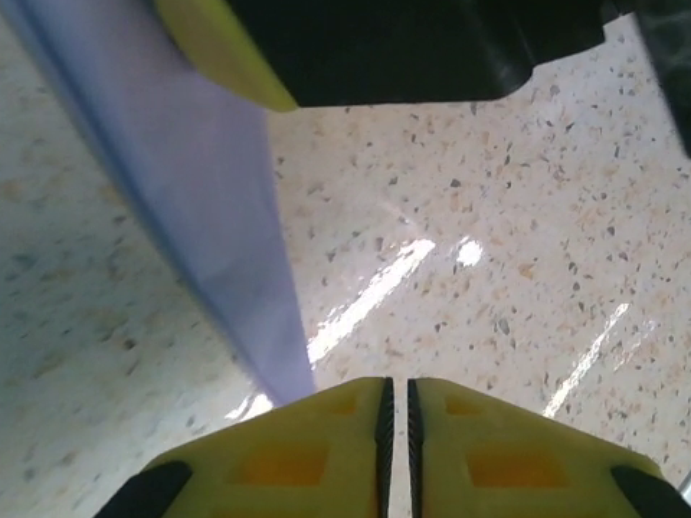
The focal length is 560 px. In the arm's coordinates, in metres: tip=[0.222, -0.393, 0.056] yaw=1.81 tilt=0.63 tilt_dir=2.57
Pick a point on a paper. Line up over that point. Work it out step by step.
Paper: at (177, 141)
Where the gripper would land: (313, 333)
Gap right in the image ~ -0.030 m
Gap up in the image ~ 0.044 m
Image right, in the arm's axes = (cos(yaw), sin(yaw)) = (cos(1.81), sin(1.81)) = (-0.237, 0.972)
Image up, in the arm's axes = (-sin(yaw), cos(yaw)) = (-0.972, -0.237)
Move = gap right * image right + gap up * image up = -0.030 * (-0.237, 0.972) + 0.044 * (-0.972, -0.237) = (-0.036, -0.040) m
Target = tip + move = (0.222, -0.393) + (-0.036, -0.040) = (0.186, -0.433) m
Length of the move = sqrt((-0.036)**2 + (-0.040)**2) = 0.054 m
Lined up already (within 0.02 m)? 0.054 >= 0.02, so no
